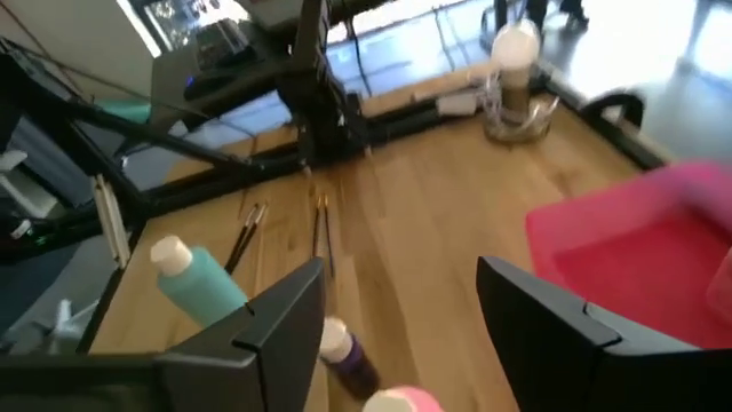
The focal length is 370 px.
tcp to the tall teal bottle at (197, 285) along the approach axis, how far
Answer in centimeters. 17.9
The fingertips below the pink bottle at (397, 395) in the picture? no
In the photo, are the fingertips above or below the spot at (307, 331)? above
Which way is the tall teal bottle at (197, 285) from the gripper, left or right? left
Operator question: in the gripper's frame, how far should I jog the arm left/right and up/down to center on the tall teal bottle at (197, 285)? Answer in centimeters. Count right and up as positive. [-16.4, -12.0]
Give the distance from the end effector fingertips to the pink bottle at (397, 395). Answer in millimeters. 103
